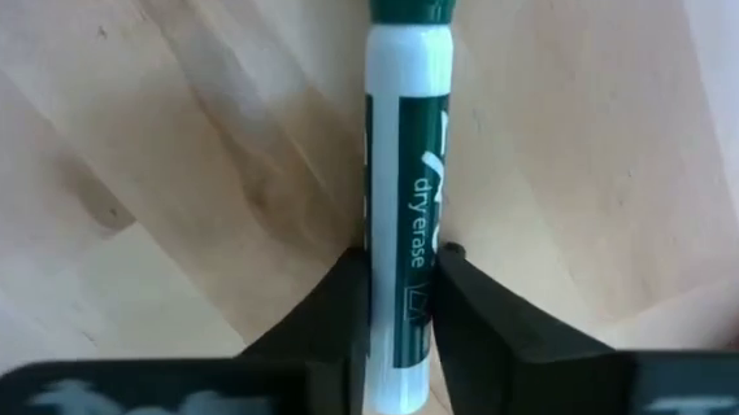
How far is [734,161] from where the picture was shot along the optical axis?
0.10m

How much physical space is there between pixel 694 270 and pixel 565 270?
0.04 meters

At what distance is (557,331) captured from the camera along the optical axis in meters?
0.07

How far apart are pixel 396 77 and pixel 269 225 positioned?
5.0 cm

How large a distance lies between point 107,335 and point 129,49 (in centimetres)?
7.9

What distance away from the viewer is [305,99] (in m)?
0.09

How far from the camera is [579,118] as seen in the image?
0.10 metres

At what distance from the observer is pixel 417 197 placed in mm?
87

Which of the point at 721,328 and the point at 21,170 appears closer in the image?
the point at 21,170

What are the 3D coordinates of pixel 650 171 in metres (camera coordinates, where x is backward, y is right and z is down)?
(-0.105, 0.070, -0.009)

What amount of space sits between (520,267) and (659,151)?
4.4 cm

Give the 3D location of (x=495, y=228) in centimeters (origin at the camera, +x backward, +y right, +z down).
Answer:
(-11.0, 3.2, 0.5)

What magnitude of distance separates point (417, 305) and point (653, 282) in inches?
2.84

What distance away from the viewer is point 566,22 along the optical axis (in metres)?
0.09

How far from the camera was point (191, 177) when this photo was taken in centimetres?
10.0

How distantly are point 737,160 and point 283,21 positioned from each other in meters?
0.11

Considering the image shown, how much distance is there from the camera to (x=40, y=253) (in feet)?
0.35

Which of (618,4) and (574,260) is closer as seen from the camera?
(618,4)

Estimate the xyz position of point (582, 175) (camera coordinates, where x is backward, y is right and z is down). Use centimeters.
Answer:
(-10.4, 5.3, -0.8)

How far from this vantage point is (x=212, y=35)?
88 mm

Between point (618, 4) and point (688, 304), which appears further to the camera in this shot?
point (688, 304)
